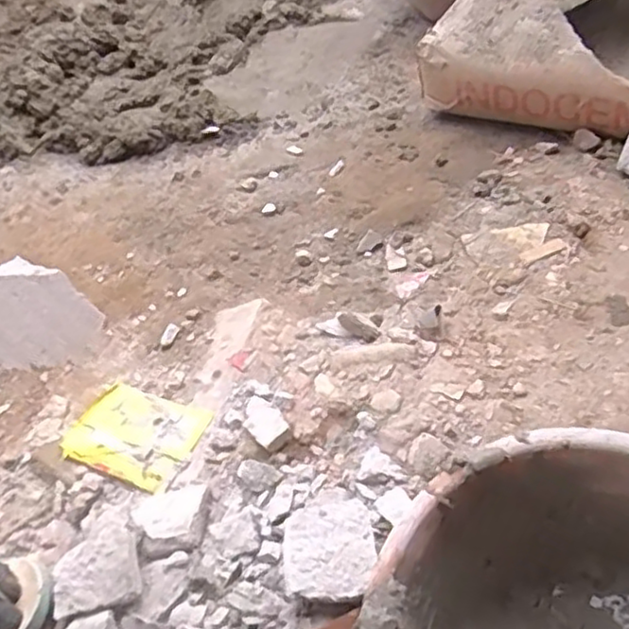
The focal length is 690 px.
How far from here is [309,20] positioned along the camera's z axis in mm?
1430

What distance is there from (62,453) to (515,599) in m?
0.497

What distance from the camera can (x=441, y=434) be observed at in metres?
0.686

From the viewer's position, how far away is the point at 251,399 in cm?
77.1

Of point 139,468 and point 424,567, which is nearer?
point 424,567

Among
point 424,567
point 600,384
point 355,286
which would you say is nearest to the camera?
point 424,567

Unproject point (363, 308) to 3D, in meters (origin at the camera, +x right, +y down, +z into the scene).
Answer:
(0.064, -0.008, 0.877)

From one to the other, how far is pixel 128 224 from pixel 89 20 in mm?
580

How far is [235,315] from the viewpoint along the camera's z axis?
2.924ft

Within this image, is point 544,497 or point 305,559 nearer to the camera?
point 544,497

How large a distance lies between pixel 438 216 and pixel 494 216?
0.082 m

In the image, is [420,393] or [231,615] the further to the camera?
[420,393]

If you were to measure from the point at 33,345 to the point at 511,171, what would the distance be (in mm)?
745

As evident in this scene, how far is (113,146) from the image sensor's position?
121.6 centimetres

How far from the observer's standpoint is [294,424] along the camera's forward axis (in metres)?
0.744

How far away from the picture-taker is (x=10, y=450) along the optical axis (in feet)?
2.667

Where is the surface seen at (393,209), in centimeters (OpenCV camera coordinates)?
(11.7, -15.6, 100.1)

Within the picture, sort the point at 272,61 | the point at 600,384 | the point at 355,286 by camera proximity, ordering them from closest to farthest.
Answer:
1. the point at 600,384
2. the point at 355,286
3. the point at 272,61

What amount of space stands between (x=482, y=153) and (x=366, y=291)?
1.110 ft

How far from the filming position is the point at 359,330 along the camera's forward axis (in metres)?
0.810

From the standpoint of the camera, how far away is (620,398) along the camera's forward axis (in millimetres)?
667

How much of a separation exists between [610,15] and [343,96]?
491 mm

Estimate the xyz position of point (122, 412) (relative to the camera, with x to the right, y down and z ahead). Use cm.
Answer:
(-21.1, 10.7, 81.0)
